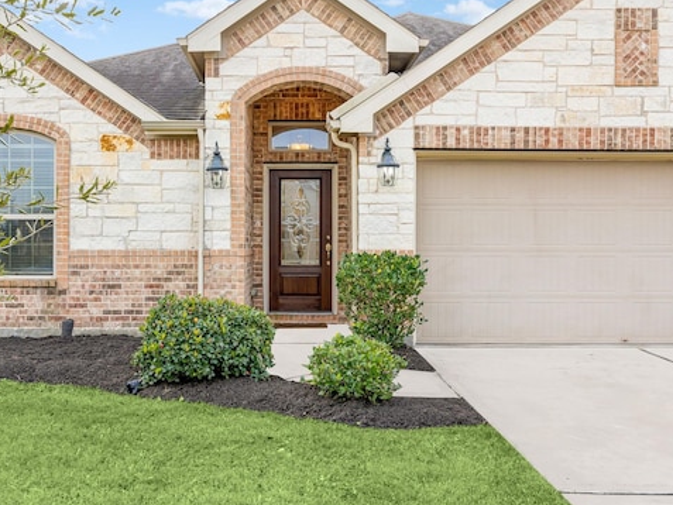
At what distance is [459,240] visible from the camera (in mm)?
9450

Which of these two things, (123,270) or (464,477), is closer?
(464,477)

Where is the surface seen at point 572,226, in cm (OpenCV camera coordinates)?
(333, -37, 959)

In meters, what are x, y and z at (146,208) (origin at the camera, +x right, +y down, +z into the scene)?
(-2.81, -0.66, 9.65)

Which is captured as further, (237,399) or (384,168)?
(384,168)

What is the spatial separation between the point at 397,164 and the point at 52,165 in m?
5.06

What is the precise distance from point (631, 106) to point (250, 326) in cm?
608

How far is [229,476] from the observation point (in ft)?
13.6

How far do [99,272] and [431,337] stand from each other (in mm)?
4915

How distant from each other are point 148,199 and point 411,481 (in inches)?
266

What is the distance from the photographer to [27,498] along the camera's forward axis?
3.73 meters

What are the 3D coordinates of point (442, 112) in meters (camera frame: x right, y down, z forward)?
(1.43, -1.90, 9.08)

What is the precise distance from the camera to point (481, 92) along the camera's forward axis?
9.09m

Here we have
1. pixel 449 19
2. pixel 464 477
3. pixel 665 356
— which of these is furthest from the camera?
pixel 449 19

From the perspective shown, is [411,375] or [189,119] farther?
[189,119]

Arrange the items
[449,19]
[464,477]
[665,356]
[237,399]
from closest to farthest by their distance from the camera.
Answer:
[464,477], [237,399], [665,356], [449,19]

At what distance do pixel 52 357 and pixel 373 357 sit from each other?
14.0 ft

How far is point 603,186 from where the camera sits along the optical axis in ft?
31.5

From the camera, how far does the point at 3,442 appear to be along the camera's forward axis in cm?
475

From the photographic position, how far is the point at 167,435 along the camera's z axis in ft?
16.3

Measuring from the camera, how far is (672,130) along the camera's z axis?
9.19 metres

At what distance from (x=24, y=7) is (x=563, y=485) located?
3943 mm

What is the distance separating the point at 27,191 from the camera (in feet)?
31.0
